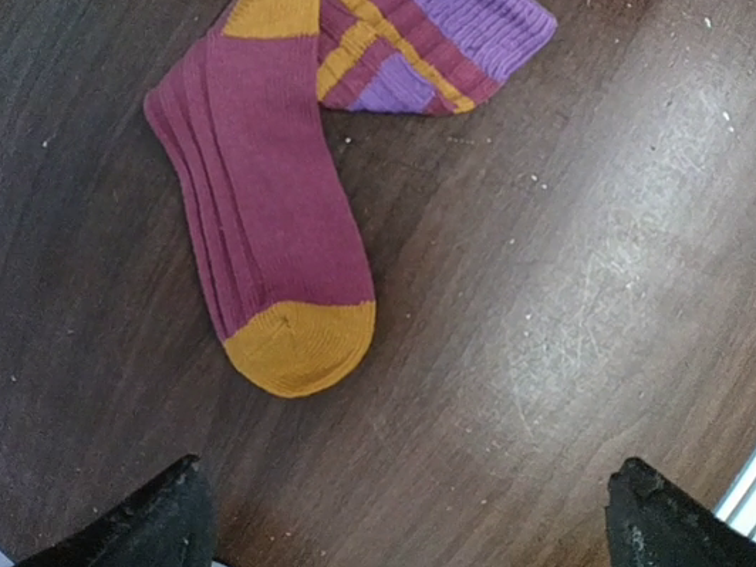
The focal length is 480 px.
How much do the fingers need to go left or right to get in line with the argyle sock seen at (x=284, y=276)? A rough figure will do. 5 cm left, approximately.
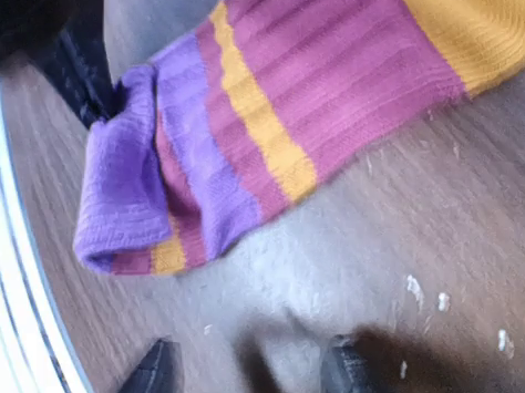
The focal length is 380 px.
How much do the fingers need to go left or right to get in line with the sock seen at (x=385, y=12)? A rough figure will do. 4 cm right, approximately.
